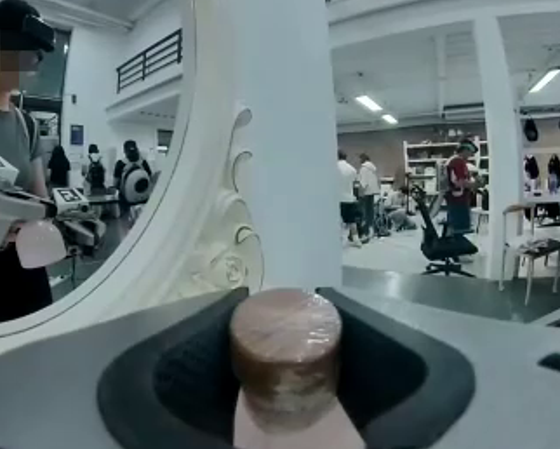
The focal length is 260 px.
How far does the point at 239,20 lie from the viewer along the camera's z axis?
0.334 m

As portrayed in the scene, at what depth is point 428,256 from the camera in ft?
9.011

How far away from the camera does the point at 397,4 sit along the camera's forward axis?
6.009 ft

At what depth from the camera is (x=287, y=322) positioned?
0.090 metres

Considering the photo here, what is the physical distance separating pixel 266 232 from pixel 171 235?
0.203 meters

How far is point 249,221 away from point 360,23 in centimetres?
278.4

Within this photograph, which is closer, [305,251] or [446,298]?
[305,251]

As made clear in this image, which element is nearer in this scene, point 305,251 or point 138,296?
point 138,296

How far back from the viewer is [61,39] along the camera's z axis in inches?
116.19

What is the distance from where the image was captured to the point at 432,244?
2714 mm

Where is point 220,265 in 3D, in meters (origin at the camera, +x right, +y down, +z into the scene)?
(-0.076, 0.054, 0.338)

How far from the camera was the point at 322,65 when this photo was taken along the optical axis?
67.6 centimetres

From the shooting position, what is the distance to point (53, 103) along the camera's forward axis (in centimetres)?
323.1

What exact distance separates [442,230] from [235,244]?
10.252ft

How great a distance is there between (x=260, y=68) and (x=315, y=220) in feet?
1.268

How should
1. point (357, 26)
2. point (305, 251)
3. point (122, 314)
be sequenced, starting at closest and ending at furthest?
1. point (122, 314)
2. point (305, 251)
3. point (357, 26)

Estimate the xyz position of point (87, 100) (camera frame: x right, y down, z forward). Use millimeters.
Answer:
(-3482, -2066, 3689)

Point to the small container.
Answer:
(284, 359)
